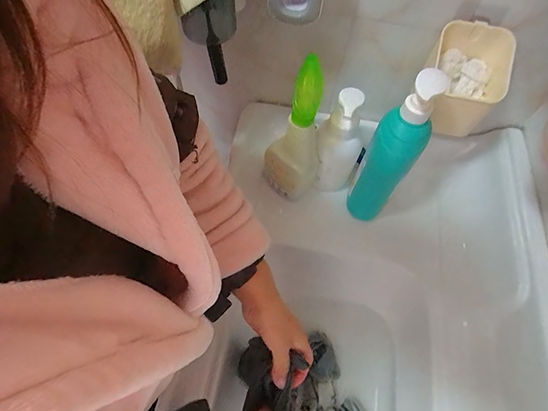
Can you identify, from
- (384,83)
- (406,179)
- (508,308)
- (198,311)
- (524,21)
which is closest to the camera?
(198,311)

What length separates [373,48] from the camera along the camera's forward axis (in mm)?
519

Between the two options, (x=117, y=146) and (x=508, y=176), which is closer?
(x=117, y=146)

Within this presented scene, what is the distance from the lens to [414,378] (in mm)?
520

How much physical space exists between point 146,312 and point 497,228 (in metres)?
0.551

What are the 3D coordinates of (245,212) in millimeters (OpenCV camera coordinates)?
(-33, 9, 388)

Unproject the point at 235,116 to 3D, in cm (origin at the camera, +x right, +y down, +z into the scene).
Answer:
(-6.7, -15.7, 59.0)

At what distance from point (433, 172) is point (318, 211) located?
0.223 metres

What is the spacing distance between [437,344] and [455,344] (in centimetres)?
2.5

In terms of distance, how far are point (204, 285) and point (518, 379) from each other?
18.18 inches

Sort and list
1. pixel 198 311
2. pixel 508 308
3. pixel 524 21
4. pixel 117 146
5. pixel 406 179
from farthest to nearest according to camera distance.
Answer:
pixel 406 179, pixel 508 308, pixel 524 21, pixel 198 311, pixel 117 146

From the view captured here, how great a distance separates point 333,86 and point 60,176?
52.0 cm

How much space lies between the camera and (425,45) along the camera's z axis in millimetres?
476

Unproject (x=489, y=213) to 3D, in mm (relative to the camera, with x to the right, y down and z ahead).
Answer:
(356, 13, 556)

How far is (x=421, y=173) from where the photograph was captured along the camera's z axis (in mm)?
620

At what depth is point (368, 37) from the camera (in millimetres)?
509

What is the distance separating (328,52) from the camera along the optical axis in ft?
1.836

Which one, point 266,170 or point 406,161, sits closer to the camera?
point 406,161

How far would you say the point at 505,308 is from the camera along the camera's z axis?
478mm

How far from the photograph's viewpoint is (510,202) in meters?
0.547

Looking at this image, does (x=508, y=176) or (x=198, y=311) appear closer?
(x=198, y=311)

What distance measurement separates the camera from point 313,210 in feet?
2.017

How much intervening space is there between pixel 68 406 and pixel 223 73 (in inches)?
17.69
